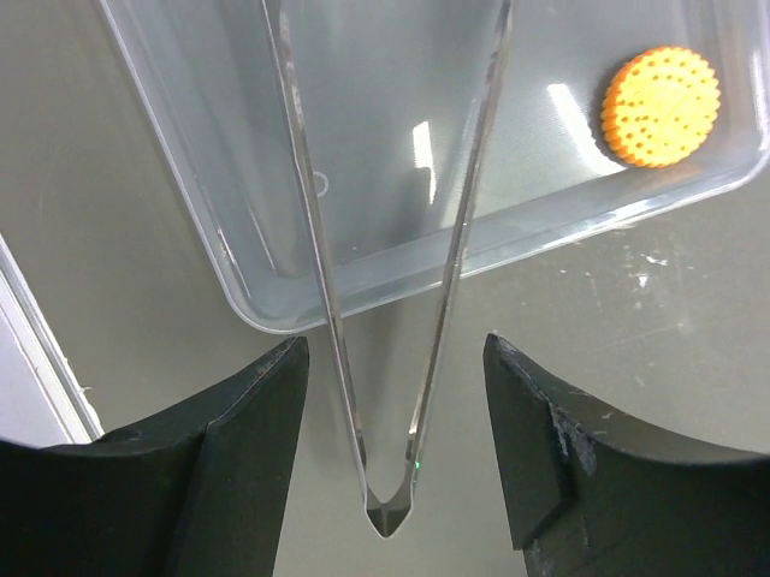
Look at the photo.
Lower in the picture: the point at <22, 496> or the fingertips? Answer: In the picture, the point at <22, 496> appears lower than the fingertips.
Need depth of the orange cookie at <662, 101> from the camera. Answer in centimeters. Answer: Close to 19.4 centimeters.
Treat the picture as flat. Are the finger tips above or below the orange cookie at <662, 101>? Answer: In the picture, the finger tips are below the orange cookie at <662, 101>.
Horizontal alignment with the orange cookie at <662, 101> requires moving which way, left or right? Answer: My answer: right.
